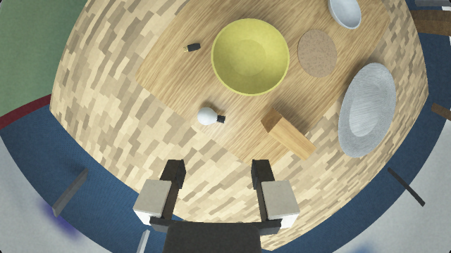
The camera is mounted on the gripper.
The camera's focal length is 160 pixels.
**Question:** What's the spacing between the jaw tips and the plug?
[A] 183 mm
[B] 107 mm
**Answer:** [A] 183 mm

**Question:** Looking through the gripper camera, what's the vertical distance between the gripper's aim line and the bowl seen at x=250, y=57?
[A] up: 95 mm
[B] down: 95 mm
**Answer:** [A] up: 95 mm

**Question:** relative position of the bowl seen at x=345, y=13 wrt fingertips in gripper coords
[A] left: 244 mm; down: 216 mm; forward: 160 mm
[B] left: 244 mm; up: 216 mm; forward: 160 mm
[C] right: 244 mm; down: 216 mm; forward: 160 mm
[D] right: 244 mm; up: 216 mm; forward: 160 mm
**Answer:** [D] right: 244 mm; up: 216 mm; forward: 160 mm

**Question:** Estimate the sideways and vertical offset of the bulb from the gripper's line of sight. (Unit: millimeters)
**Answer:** left: 18 mm; up: 5 mm

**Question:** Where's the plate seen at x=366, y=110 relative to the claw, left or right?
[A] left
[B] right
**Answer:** [B] right

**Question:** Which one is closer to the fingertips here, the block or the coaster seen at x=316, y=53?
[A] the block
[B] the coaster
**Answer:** [A] the block

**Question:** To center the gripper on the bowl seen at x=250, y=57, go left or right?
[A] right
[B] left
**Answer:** [A] right

